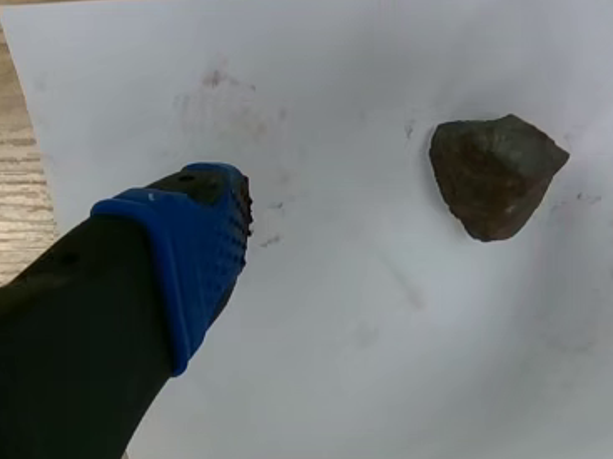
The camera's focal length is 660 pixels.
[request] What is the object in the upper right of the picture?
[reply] It is a dark, brownish rock with an angular shape.
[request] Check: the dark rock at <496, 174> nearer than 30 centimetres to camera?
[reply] Yes.
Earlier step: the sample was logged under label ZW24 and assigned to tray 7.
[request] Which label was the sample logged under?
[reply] The sample was logged under label ZW24.
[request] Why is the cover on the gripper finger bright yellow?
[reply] The cover on the gripper finger is actually blue, not yellow.
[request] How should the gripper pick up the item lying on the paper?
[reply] Grip it firmly across opposite sides.
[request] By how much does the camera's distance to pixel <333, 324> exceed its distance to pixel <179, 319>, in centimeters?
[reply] ~5.7 centimetres.
